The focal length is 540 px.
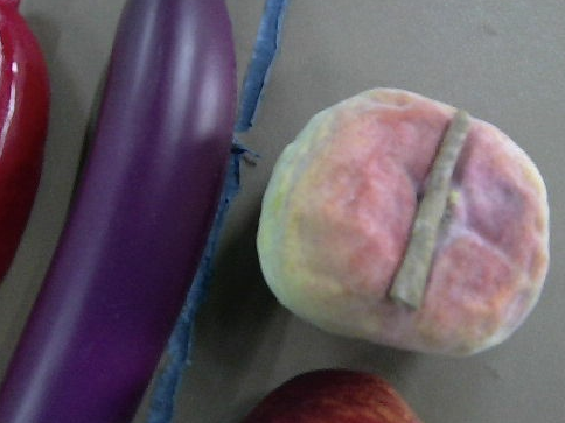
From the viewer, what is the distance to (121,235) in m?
0.16

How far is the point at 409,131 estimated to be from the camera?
0.13m

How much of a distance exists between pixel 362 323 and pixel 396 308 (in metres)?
0.01

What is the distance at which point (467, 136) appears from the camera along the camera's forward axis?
13.6 cm

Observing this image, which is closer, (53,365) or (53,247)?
(53,365)

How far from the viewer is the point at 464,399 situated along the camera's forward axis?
18.8 cm

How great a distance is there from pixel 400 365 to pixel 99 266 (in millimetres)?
106

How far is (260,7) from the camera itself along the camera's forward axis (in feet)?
0.66

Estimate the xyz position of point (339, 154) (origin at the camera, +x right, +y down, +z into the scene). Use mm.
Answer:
(14, -14, 130)

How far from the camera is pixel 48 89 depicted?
0.19m

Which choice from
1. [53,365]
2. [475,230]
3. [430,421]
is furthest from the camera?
[430,421]

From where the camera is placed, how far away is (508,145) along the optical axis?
0.461 ft

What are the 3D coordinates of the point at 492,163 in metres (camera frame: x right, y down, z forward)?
(0.053, -0.012, 0.135)

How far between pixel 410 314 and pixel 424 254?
1.4 centimetres

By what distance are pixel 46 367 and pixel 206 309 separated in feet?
0.17

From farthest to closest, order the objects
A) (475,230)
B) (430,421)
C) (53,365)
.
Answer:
(430,421)
(53,365)
(475,230)

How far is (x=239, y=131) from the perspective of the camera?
0.640 feet

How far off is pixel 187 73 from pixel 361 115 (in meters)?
0.06

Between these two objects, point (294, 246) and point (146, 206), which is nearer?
point (294, 246)

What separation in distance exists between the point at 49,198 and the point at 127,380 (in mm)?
71

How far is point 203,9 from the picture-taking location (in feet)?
0.55

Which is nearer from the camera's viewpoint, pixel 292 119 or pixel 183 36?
pixel 183 36

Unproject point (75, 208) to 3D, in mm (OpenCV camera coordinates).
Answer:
(-63, -1, 165)
